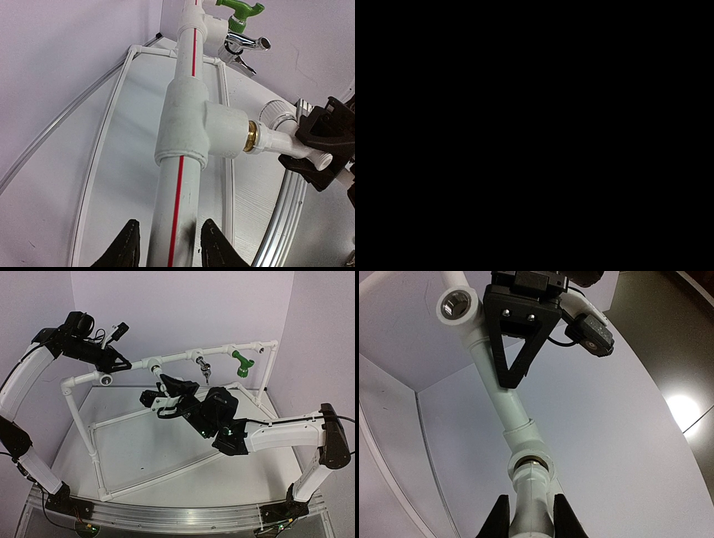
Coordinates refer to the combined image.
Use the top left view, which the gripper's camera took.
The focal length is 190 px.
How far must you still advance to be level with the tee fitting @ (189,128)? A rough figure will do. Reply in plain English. The forward distance from the fingertips along the approach axis to the tee fitting @ (189,128) is 0.04 m.
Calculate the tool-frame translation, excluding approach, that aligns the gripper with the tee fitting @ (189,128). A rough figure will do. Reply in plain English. To center the tee fitting @ (189,128) on the tool axis, the gripper moves 0.01 m right and 0.04 m up.
